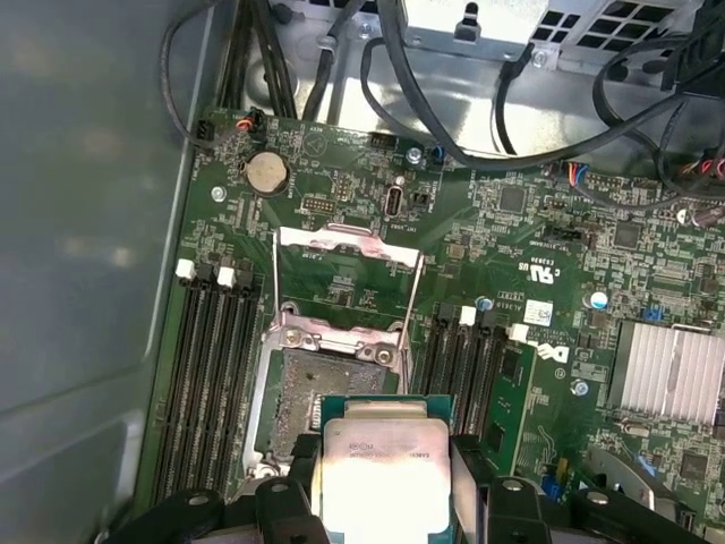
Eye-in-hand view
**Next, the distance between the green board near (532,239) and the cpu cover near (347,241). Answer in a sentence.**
The straight-line distance between the green board near (532,239) and the cpu cover near (347,241) is 3.6 inches.

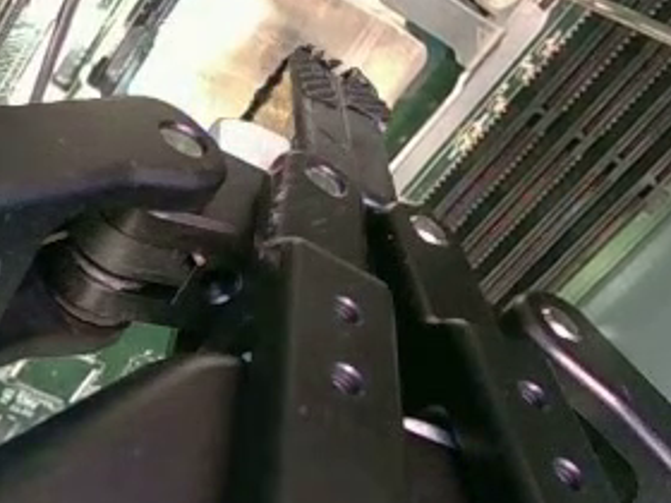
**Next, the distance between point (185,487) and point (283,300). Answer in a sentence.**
The straight-line distance between point (185,487) and point (283,300) is 0.9 inches.

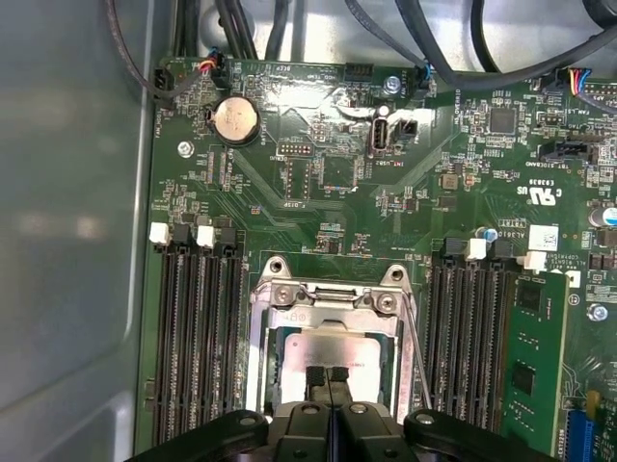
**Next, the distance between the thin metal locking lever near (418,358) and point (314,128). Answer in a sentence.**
The straight-line distance between the thin metal locking lever near (418,358) and point (314,128) is 4.6 inches.

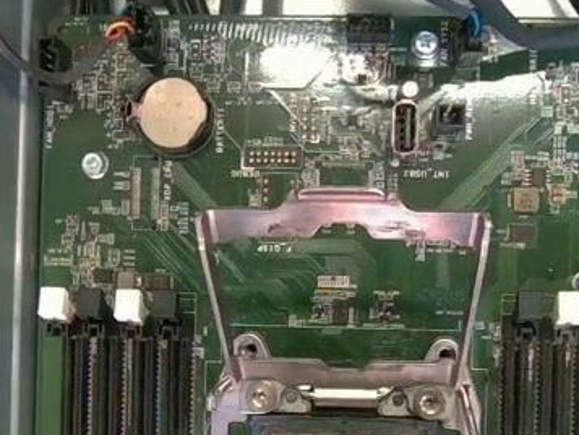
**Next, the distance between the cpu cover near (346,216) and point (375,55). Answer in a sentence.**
The straight-line distance between the cpu cover near (346,216) and point (375,55) is 1.8 inches.

